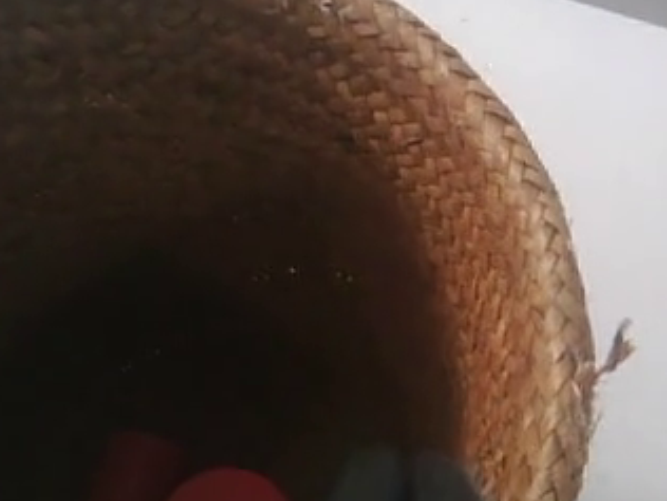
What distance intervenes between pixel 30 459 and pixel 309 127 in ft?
0.715

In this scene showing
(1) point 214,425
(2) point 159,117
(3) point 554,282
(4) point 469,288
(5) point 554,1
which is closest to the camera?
(3) point 554,282

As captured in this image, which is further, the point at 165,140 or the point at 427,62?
the point at 165,140

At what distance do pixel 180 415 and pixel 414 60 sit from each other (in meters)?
0.250

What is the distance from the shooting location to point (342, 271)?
1.337ft

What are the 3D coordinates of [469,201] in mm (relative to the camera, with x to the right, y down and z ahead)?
(39, -14, 298)

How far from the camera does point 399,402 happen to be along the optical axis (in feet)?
1.336

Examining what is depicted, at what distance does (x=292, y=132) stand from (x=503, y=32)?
1.124 ft

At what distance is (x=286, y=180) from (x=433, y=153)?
88 mm

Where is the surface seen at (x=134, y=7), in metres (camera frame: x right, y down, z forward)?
(-0.064, -0.078, 0.340)

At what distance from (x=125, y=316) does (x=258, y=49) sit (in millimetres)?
183

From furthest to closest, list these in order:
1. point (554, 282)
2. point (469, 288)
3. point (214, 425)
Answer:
1. point (214, 425)
2. point (469, 288)
3. point (554, 282)

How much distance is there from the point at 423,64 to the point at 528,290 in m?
0.079

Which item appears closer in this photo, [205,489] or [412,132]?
[412,132]

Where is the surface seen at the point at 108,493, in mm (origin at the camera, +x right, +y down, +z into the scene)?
(-94, 103, 448)

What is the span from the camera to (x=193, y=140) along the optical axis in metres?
0.384

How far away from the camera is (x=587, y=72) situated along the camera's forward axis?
65.0 cm

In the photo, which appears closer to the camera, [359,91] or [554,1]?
[359,91]

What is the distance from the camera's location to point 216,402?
1.618 feet

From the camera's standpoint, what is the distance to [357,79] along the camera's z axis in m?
0.327

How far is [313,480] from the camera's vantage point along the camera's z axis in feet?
1.541

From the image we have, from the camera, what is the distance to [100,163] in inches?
15.41

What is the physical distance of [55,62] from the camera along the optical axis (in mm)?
352
